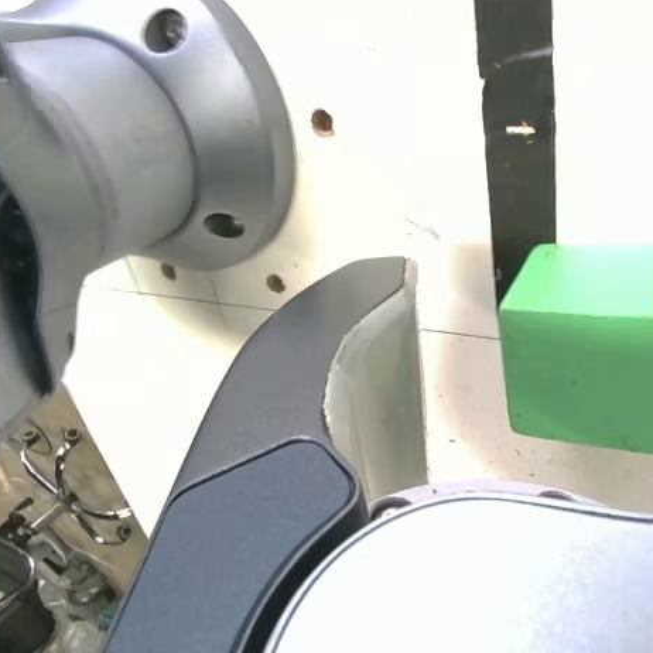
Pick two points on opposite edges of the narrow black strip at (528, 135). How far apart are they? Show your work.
True size ≈ 1.9 cm
Edges: (485, 139), (554, 134)
Size in pixels = sqrt((554 - 485)^2 + (139 - 134)^2) = 69 px
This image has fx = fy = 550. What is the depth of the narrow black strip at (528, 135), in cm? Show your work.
Distance from the camera = focal length * true size / size in pixels = 550 * 1.9 / 69 = 15.1 cm
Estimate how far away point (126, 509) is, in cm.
213.8
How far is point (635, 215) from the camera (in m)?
0.15
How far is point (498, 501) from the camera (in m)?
0.06
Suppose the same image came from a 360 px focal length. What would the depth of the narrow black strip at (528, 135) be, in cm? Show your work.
Distance from the camera = focal length * true size / size in pixels = 360 * 1.9 / 69 = 9.9 cm
